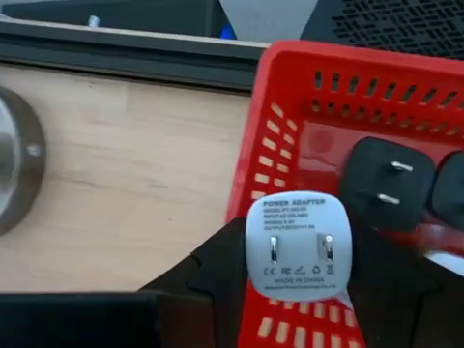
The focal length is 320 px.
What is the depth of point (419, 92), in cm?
11.2
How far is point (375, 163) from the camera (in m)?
0.137
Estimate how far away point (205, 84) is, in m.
0.168
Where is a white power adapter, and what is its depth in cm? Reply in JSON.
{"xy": [298, 228], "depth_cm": 9.3}
